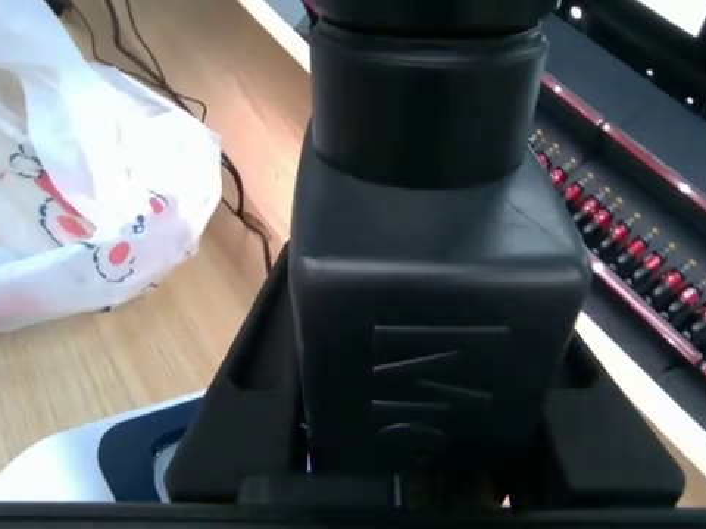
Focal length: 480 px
1. Between the dark bottle near <646, 268> and pixel <322, 337>, how far is it, in inches?
81.0
2. Estimate depth: the scanner box near <68, 469>. Measure in inches.
4.9
3. What's the distance between pixel <436, 147> and the scanner box near <68, 469>, in inches?
4.9
4. Of the dark bottle near <646, 268> and pixel <334, 124>, which sits deeper in the scene?
dark bottle near <646, 268>
5. Depth order question: does pixel <50, 144> come after pixel <343, 326> going away from the camera?
Yep.
6. please estimate depth for pixel <436, 147>
Measure in inches.
2.4
7. Find the distance between pixel <450, 225> and the camera. Measure in inches.
2.4
